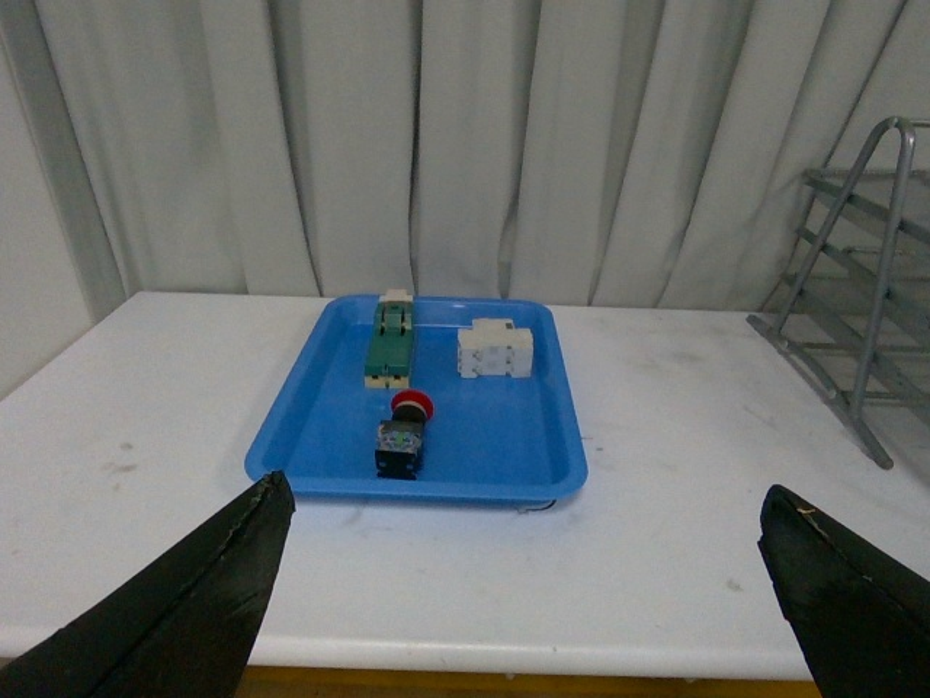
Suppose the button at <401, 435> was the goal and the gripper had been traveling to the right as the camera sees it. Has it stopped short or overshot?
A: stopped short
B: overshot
B: overshot
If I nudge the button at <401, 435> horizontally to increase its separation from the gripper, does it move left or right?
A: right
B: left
B: left
